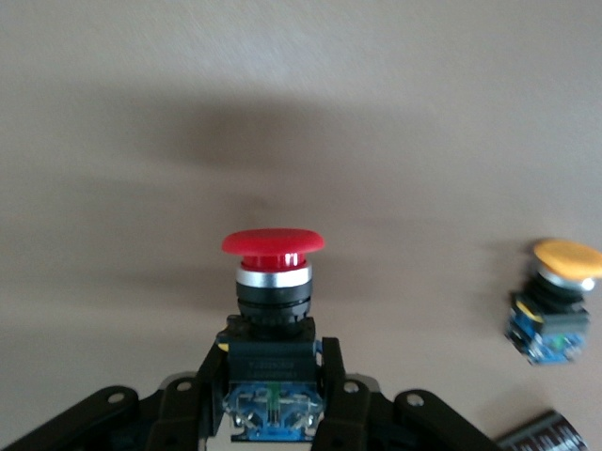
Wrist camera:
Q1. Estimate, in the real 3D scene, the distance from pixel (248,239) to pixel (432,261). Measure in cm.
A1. 14.6 centimeters.

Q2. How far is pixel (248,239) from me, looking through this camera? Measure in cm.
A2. 13.7 centimeters.

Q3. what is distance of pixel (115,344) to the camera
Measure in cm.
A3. 23.6 centimeters.

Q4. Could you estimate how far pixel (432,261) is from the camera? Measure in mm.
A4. 237 millimeters.

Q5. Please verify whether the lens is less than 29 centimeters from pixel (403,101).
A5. Yep.

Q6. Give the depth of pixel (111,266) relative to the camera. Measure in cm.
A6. 21.7 centimeters.

